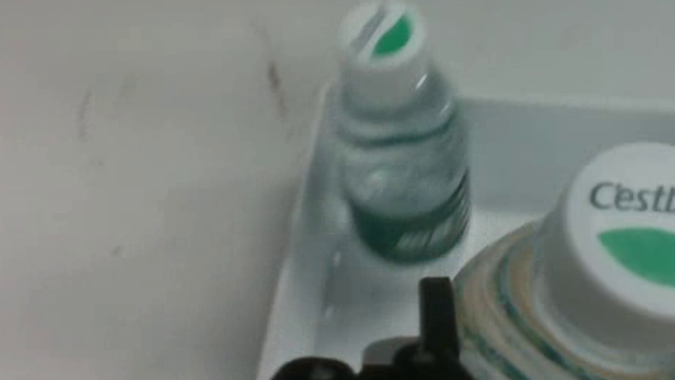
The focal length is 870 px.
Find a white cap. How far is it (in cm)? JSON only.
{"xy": [383, 32], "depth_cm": 30.2}
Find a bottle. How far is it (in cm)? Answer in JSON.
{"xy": [399, 121], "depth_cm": 32.4}
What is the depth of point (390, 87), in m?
0.309
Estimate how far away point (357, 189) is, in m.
0.359
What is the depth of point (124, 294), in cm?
45.9
